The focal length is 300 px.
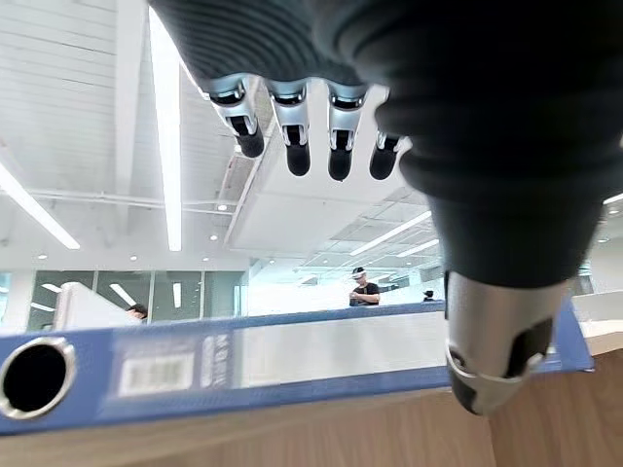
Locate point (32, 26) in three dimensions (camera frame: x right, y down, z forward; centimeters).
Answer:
(-157.3, -123.6, 162.6)

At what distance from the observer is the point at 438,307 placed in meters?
0.137

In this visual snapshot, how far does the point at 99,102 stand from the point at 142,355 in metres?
2.778

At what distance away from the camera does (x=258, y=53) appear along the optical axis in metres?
0.079

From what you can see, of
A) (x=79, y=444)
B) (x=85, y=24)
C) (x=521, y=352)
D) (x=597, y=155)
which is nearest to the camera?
(x=597, y=155)

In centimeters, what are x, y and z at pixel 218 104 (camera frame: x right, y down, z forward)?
(-4.4, -6.4, 13.4)

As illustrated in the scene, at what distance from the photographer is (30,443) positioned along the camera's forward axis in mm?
106

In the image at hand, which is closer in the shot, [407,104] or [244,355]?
[407,104]

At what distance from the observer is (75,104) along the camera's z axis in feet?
7.122

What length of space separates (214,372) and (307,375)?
0.113 feet

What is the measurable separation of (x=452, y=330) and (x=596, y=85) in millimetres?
58

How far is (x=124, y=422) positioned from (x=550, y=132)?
0.458 feet

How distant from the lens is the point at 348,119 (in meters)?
0.155

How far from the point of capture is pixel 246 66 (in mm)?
84

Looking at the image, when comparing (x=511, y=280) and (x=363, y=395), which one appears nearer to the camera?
(x=511, y=280)

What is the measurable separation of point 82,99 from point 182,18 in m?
2.814

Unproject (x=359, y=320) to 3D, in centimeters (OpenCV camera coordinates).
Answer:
(1.7, 2.9, 12.8)

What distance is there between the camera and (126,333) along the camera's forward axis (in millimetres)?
112

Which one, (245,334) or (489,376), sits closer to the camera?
(489,376)

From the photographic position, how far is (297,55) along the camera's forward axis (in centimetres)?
8.0

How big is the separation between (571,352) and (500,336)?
0.094m

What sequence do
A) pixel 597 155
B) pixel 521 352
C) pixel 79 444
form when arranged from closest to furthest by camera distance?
1. pixel 597 155
2. pixel 521 352
3. pixel 79 444

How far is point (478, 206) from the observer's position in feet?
0.188
